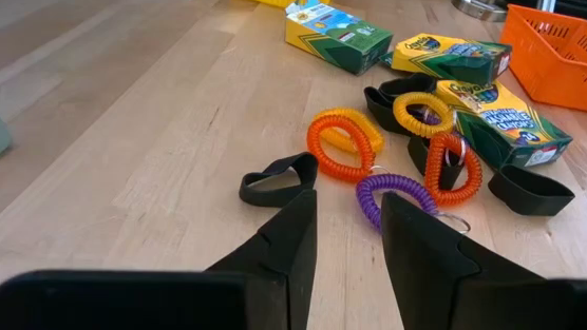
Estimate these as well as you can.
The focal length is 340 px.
For the next grasp on the orange slotted plastic basket at (578, 70), shift left or shift right?
right
What distance along the pointing axis separates the jaws from the orange slotted plastic basket at (578, 70)?
approximately 12.4 inches
How much farther forward along the approach axis is the box at (326, 32) than the fingertips?
approximately 13.2 inches
In the image, to point at the box at (326, 32), up or down for the end effector?
up
